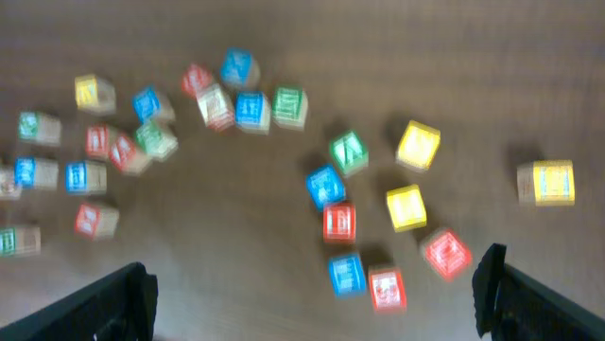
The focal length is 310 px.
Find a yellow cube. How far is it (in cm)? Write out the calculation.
Position in the image: (404, 199)
Edges: (390, 213), (422, 204)
Apparent size = sqrt((422 - 390)^2 + (213 - 204)^2) = 33 px
Physical size: about 3.0 cm
Distance = focal length * physical size / apparent size = 310 * 3.0 / 33 = 28.2 cm
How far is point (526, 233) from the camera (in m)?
0.29
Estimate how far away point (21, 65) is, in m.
0.45
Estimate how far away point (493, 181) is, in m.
0.30
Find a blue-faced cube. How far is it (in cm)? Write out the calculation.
Position in the image: (345, 268)
Edges: (342, 255), (351, 295)
Apparent size = sqrt((351 - 342)^2 + (295 - 255)^2) = 41 px
Physical size: about 3.8 cm
Distance = focal length * physical size / apparent size = 310 * 3.8 / 41 = 28.7 cm
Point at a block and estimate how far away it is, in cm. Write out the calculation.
Position in the image: (419, 145)
Edges: (402, 140), (434, 153)
Apparent size = sqrt((434 - 402)^2 + (153 - 140)^2) = 35 px
Physical size: about 3.2 cm
Distance = focal length * physical size / apparent size = 310 * 3.2 / 35 = 28.3 cm
